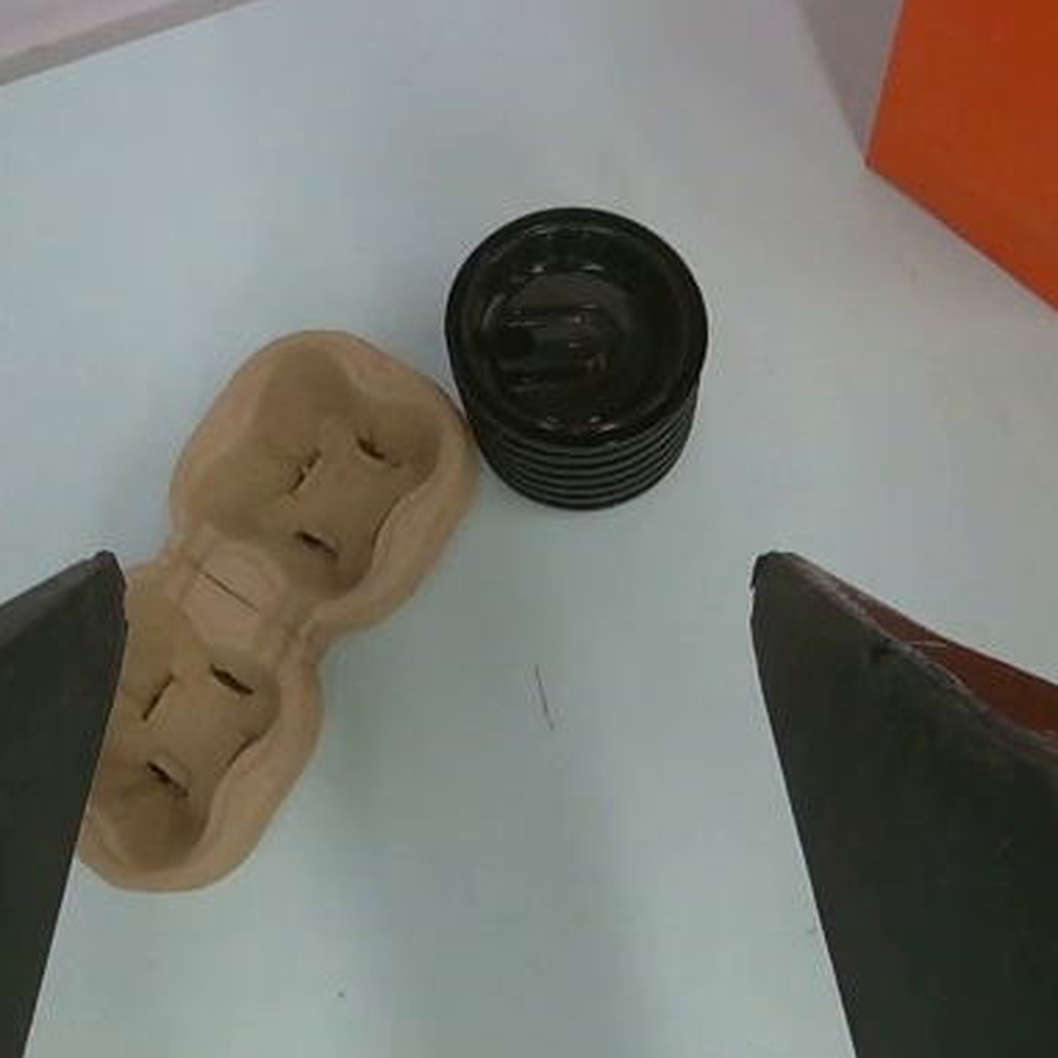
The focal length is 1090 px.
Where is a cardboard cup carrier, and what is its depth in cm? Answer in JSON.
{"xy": [276, 612], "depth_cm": 39.4}
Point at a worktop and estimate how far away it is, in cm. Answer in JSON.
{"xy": [798, 473], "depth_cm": 42.7}
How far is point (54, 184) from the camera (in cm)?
56.3
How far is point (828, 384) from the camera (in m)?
0.435
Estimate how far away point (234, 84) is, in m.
0.557
